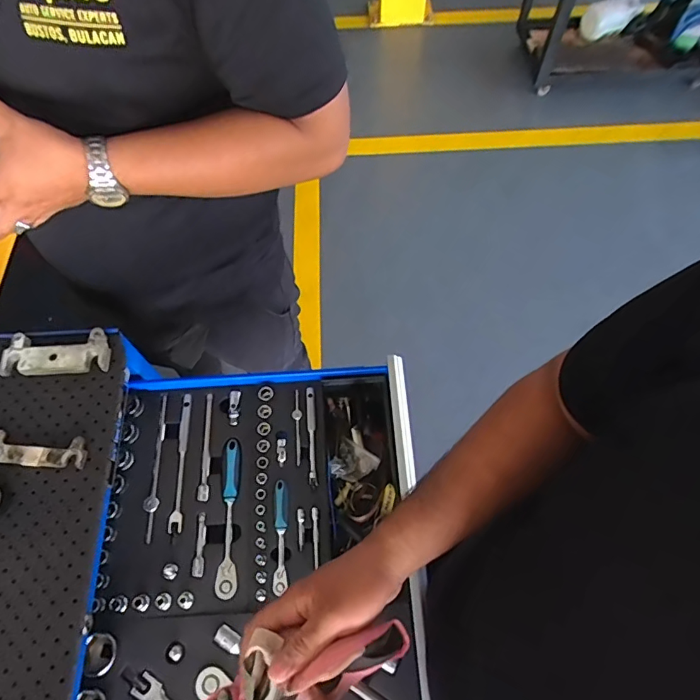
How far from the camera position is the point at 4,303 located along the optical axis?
1.234 meters

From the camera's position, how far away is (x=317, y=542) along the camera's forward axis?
1.870ft

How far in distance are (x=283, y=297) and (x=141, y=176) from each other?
0.367 m

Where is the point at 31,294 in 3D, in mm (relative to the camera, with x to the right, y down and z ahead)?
(-841, -144, 1251)

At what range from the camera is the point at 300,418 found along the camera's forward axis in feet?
2.106

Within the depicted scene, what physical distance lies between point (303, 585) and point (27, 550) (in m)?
0.326

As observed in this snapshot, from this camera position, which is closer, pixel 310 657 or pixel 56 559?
pixel 310 657

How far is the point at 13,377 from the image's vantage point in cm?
58.8

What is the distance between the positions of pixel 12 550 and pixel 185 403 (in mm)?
251

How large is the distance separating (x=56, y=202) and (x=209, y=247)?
0.697 feet

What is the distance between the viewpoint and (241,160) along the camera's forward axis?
52.7cm

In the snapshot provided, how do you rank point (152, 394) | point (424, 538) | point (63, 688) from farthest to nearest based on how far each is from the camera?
point (152, 394), point (63, 688), point (424, 538)

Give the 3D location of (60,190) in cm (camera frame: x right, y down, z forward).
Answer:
(-29.5, -16.1, 48.7)

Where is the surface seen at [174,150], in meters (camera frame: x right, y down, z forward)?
(-0.182, -0.206, 0.499)

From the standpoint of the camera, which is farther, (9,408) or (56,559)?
(9,408)

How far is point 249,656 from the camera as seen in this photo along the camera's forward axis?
0.355 m

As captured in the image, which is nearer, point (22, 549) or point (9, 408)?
point (22, 549)

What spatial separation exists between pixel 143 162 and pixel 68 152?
0.220ft

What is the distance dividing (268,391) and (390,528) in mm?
312

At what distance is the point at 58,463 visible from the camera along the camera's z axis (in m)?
0.534

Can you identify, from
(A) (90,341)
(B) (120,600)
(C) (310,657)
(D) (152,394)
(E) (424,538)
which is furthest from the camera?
(D) (152,394)

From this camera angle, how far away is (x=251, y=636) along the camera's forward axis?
14.36 inches

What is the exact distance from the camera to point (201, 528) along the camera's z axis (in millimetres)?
583
